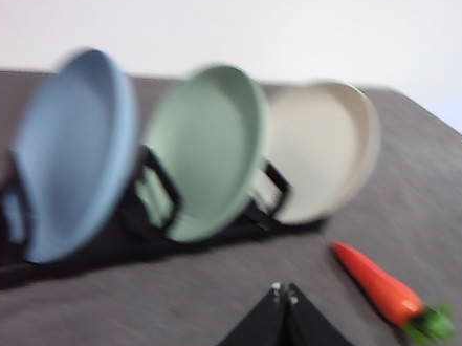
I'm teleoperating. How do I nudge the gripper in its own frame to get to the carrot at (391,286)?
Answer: Right: 0.119 meters, down: 0.200 meters and forward: 0.350 meters.
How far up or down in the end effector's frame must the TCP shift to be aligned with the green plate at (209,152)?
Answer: Down: 0.065 meters.
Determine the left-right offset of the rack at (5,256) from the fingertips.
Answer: Left: 0.245 meters.
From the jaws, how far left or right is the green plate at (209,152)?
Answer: Left: 0.088 meters.
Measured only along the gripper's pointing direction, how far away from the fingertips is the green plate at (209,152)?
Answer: ~0.423 meters.
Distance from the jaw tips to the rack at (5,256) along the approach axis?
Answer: ~0.262 meters.
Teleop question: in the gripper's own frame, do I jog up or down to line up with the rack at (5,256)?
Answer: Down.
